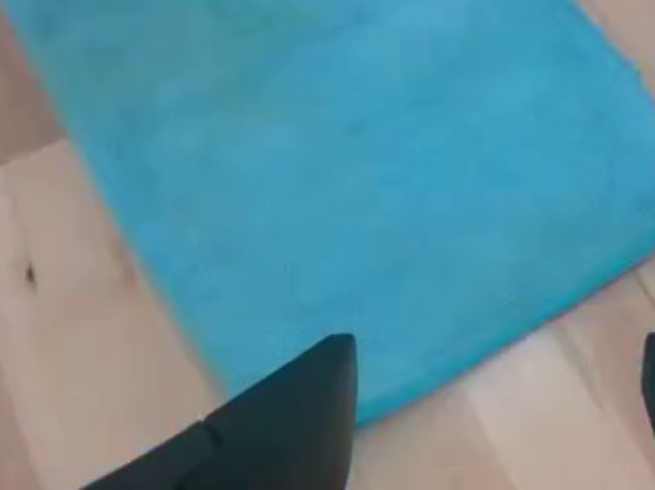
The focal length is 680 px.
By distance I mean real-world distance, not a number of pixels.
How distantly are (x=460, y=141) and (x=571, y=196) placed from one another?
0.049 m

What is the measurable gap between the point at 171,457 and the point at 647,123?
249 millimetres

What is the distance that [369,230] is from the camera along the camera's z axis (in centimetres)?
26.0

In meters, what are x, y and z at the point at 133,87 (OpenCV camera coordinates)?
(-0.076, -0.064, 0.290)

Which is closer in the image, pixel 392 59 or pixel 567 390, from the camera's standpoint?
pixel 567 390

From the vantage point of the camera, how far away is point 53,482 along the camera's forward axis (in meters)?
0.243

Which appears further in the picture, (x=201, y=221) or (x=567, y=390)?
(x=201, y=221)

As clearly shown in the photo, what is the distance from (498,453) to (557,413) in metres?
0.025

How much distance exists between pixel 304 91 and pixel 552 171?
106 mm

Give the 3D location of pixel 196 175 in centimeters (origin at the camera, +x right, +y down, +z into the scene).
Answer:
(-4.9, -2.7, 27.6)

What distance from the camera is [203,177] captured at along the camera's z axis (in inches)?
10.83

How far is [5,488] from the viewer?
9.60 inches

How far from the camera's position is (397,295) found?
250 mm

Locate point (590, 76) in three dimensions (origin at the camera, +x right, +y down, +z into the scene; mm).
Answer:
(109, -70, 269)

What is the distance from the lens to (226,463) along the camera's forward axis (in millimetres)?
67

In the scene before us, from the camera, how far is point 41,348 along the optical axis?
260 millimetres

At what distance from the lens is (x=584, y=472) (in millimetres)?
222

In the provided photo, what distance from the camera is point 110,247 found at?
0.888ft

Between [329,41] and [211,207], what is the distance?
0.086 meters

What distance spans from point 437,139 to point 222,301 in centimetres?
10.3
